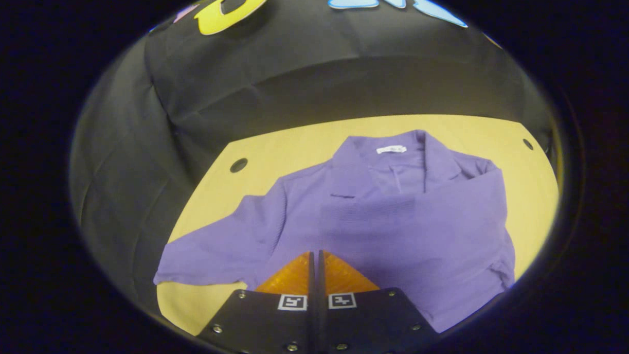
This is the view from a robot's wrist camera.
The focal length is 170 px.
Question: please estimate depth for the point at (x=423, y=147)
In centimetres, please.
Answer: Roughly 12.8cm from the viewpoint.

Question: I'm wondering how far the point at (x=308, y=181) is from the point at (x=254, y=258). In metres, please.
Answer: Approximately 0.089m.

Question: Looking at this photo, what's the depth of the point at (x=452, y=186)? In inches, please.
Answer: 3.8in.

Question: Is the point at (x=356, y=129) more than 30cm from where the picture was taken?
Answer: No

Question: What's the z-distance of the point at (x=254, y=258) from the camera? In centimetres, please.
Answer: Somewhere near 11.2cm.

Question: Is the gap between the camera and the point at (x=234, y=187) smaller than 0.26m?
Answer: Yes

